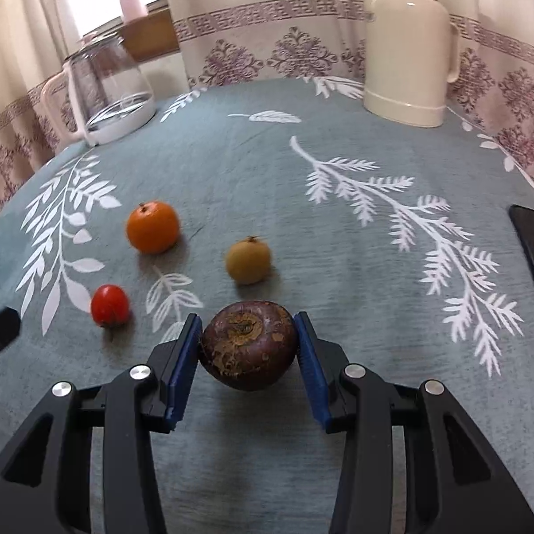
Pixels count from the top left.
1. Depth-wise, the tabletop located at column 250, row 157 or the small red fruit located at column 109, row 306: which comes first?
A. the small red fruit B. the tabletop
A
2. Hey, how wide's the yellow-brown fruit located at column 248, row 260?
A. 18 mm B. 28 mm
B
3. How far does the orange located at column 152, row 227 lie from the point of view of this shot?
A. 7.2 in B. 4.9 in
A
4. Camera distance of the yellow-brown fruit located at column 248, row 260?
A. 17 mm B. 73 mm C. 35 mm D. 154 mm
D
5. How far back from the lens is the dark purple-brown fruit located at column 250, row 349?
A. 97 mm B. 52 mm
A
